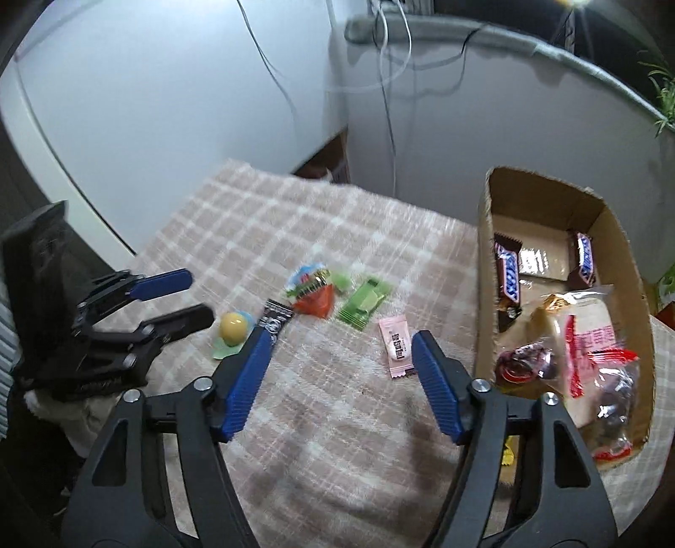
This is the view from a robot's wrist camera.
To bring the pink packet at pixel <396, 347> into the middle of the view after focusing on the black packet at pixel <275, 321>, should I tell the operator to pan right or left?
right

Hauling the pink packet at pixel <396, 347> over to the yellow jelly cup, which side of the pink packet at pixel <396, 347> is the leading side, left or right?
left

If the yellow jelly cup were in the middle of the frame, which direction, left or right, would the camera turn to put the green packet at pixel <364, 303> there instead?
right

